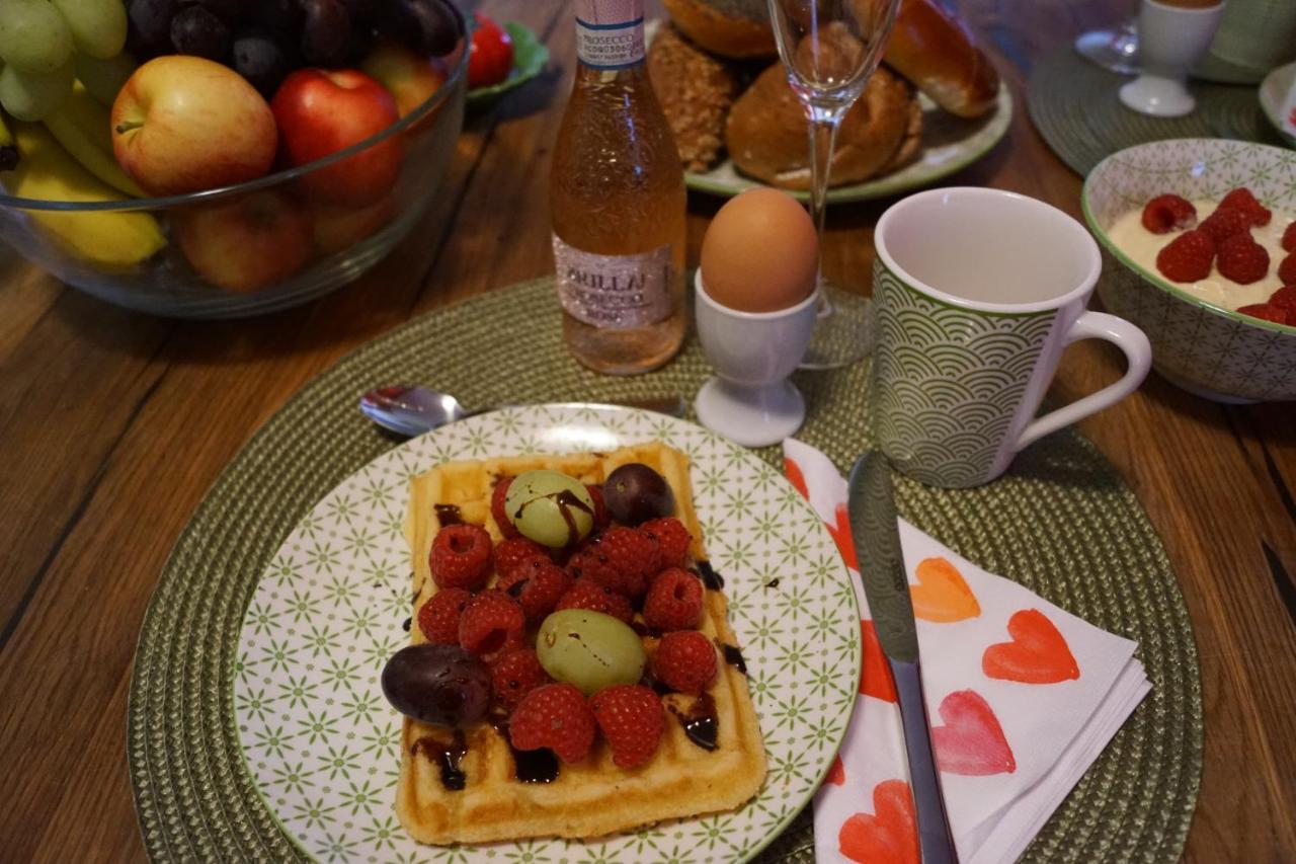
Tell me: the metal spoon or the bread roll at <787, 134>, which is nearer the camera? the metal spoon
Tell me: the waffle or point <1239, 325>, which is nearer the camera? the waffle
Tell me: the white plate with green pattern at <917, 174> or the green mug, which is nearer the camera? the green mug
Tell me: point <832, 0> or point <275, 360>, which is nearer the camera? point <832, 0>
